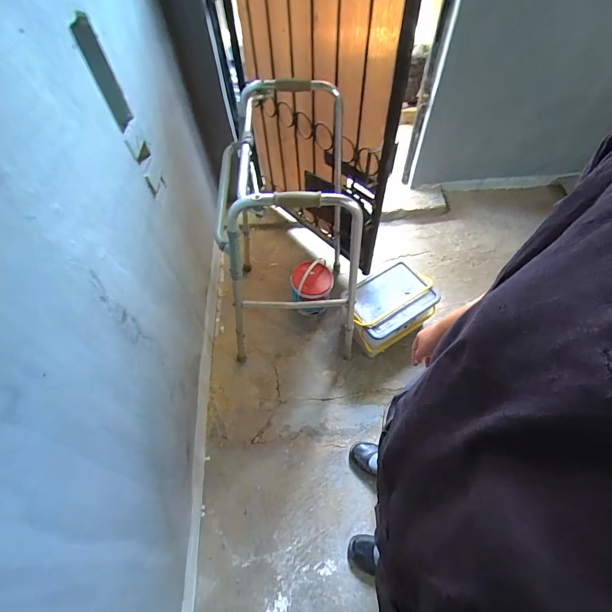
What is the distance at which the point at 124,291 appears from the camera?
2.732ft

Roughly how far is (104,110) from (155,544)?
3.641ft

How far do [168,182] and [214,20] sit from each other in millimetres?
934

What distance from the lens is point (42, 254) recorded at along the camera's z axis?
1.921ft

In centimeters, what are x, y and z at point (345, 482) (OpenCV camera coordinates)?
(14.4, 64.2, 124.0)

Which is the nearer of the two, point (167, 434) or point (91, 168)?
point (91, 168)

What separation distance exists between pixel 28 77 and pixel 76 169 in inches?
6.21

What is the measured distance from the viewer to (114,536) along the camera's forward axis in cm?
70.4

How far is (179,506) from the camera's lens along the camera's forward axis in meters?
1.095

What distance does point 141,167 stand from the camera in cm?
99.3

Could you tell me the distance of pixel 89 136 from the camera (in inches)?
28.89

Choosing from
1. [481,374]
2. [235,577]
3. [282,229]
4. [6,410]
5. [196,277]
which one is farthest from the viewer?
[282,229]

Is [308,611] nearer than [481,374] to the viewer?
No

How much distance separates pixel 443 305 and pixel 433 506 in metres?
1.518

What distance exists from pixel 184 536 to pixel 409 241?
1676 mm

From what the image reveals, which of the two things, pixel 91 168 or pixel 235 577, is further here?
pixel 235 577

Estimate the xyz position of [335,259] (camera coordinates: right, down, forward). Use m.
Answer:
(0.150, -0.235, 1.736)

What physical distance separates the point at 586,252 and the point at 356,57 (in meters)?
1.489

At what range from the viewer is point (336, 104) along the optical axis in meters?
1.130

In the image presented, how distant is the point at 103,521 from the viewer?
2.207 ft

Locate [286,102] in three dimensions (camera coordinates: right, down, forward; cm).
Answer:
(-7.8, -80.3, 134.5)

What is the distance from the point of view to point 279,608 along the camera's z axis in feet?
3.499

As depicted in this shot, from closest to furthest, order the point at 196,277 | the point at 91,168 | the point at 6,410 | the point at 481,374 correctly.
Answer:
the point at 481,374 < the point at 6,410 < the point at 91,168 < the point at 196,277
